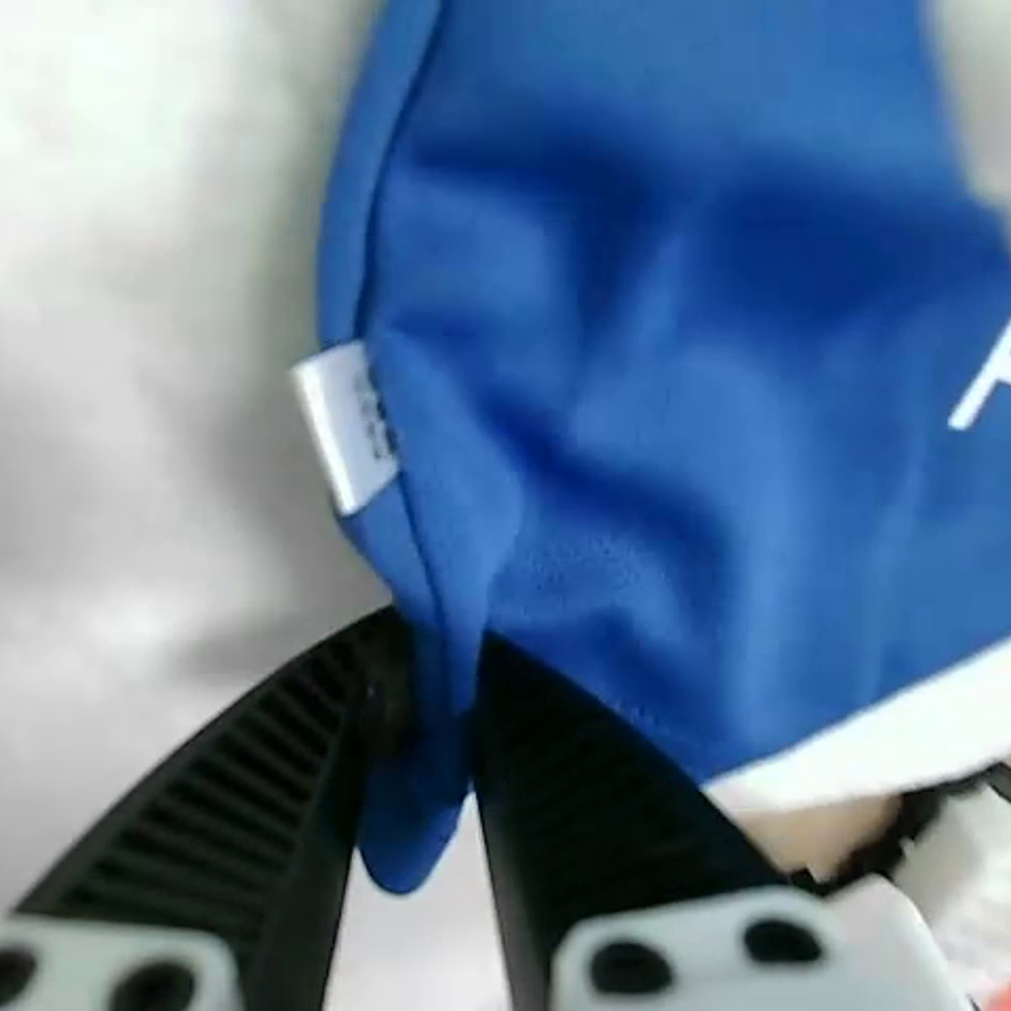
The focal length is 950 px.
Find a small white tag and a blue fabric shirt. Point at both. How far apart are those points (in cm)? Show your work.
Small white tag: at (333, 384), depth ~ 10.8 cm
Blue fabric shirt: at (755, 441), depth ~ 12.7 cm
Difference across the image ~ 5.4 cm
Depth difference = 12.7 - 10.8 = 1.9 cm
Straight-line distance = sqrt(difference across the image**2 + depth difference**2) = sqrt(5.4**2 + 1.9**2) = 5.7 cm
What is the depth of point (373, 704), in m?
0.117
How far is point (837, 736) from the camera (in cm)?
17.5
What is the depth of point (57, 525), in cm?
12.6
